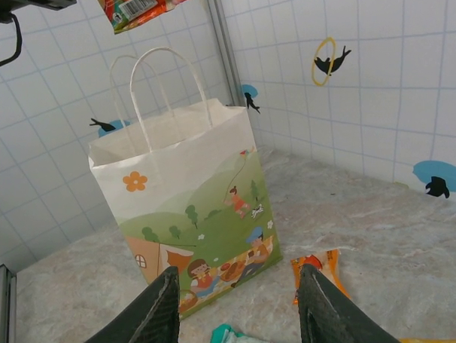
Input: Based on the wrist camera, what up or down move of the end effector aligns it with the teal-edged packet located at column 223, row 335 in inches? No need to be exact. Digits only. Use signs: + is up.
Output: -11
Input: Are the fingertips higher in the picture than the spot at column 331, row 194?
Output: no
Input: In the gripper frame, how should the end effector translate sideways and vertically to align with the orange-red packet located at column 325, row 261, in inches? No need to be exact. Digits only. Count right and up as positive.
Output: 5, -9
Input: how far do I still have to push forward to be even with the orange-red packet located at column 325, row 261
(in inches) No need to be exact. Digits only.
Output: 10
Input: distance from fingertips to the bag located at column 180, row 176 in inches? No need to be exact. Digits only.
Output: 10
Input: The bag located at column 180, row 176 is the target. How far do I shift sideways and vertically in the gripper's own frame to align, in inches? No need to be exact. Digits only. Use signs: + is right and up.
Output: -3, -3
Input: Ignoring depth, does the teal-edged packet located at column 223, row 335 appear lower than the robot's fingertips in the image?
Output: yes
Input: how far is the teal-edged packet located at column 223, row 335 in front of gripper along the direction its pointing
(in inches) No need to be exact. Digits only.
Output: 7
